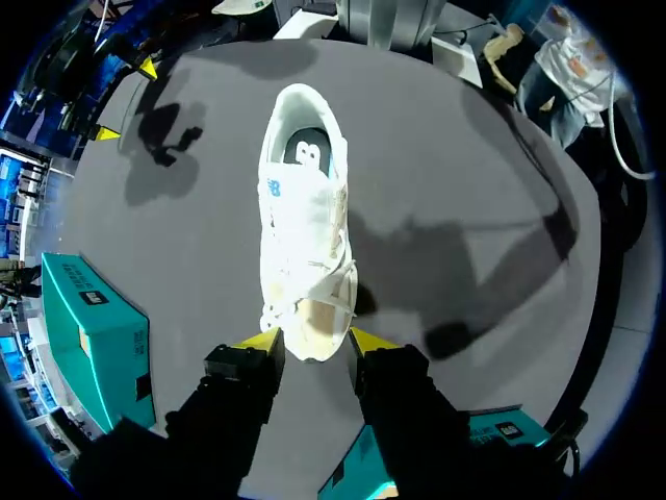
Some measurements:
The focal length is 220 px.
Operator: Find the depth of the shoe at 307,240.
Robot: 17.2cm.
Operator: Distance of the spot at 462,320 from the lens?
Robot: 25.7cm.
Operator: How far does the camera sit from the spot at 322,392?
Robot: 26.1cm.
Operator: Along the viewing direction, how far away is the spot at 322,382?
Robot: 26.2cm.
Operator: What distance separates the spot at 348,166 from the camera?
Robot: 27.8cm.
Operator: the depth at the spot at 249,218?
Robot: 28.1cm.
